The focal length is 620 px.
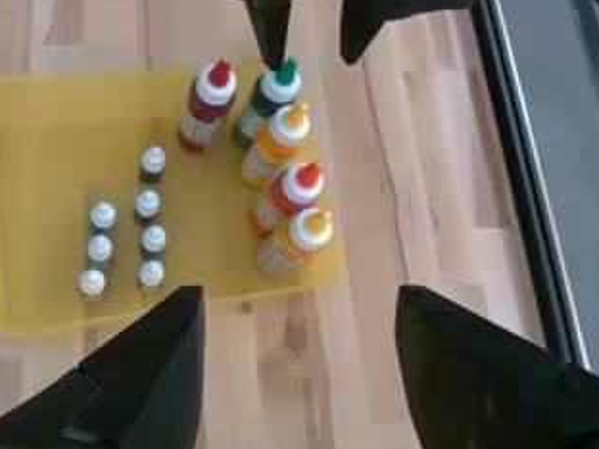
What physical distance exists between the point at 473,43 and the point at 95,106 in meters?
0.408

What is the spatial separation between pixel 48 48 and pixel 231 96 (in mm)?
185

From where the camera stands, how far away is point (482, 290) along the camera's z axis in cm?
58.4

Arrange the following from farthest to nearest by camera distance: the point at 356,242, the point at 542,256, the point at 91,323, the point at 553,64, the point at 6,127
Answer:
the point at 553,64, the point at 542,256, the point at 356,242, the point at 6,127, the point at 91,323

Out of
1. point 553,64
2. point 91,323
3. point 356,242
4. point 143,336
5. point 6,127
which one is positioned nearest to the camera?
point 143,336

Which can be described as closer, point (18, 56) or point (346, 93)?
point (18, 56)

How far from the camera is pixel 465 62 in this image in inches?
26.26

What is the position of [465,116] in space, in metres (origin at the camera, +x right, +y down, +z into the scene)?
(0.166, -0.110, 0.642)

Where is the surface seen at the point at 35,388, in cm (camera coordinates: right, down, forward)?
(-19.0, 11.8, 43.8)

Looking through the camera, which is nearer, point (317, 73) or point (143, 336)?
point (143, 336)

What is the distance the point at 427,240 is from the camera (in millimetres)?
581

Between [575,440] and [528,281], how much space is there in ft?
1.873

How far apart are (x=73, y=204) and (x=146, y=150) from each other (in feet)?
0.252

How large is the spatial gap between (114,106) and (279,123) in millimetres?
146

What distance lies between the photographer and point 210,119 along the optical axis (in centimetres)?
47.4

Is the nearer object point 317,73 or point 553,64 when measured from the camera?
point 317,73

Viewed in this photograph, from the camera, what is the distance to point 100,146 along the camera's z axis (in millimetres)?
509

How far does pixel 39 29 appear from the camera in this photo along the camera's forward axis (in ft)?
1.715

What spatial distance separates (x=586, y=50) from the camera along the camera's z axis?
6.632 ft

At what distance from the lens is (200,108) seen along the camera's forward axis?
0.465m

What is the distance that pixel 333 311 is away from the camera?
530mm

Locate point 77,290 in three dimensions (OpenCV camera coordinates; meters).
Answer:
(-0.170, 0.050, 0.467)

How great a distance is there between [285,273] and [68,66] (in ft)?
0.847
